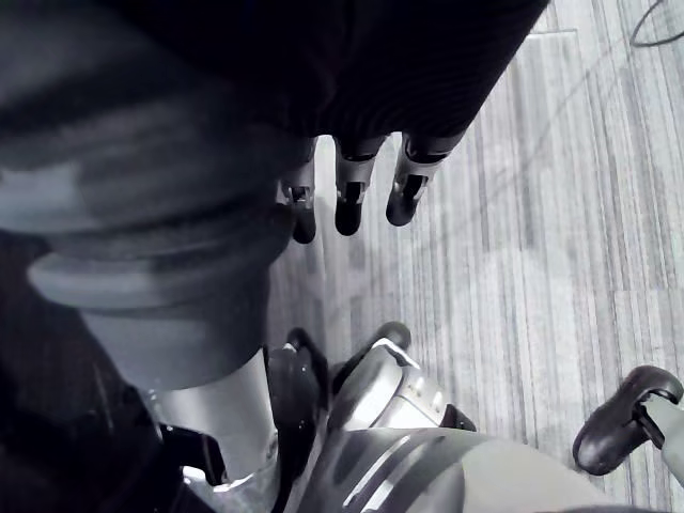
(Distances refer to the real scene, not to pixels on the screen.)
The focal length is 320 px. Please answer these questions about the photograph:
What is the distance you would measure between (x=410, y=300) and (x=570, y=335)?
0.27 m

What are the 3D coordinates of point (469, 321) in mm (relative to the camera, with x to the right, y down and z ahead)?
(240, 90, 560)

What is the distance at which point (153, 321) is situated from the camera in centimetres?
5.2

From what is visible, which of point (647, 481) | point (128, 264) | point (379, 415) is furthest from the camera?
point (647, 481)

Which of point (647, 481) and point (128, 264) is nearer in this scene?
point (128, 264)

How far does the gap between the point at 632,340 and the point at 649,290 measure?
8.8 cm

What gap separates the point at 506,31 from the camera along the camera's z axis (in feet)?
0.17

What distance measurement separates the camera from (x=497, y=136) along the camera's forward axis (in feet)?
1.92

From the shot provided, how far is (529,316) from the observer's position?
21.53 inches

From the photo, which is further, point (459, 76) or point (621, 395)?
point (621, 395)

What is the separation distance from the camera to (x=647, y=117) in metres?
0.55

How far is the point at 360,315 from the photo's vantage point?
1.937 feet

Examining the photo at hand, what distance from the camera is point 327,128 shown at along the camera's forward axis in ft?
0.22

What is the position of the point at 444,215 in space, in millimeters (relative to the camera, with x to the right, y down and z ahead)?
(204, -98, 585)

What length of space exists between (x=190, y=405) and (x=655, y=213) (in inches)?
29.52

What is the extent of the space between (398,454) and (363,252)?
44.9cm

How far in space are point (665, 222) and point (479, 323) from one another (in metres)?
0.35

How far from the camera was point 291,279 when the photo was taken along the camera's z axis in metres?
0.62

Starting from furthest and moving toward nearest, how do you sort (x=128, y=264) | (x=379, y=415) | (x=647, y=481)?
(x=647, y=481), (x=379, y=415), (x=128, y=264)

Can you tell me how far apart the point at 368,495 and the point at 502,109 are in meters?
0.66

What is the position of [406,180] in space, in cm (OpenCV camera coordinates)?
(3.5, -4.2, 15.2)

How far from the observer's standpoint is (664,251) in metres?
0.53

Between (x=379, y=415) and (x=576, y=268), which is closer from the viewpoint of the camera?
(x=379, y=415)
